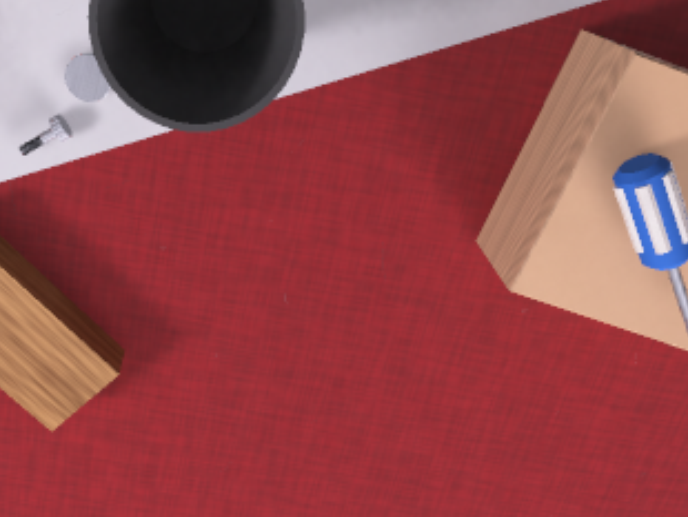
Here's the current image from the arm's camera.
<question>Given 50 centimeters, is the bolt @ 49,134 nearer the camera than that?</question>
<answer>yes</answer>
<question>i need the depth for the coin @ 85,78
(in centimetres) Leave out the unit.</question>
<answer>40.5</answer>
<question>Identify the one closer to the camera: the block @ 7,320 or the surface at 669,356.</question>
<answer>block @ 7,320</answer>
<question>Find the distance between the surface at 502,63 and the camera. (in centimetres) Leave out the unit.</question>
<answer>42.8</answer>
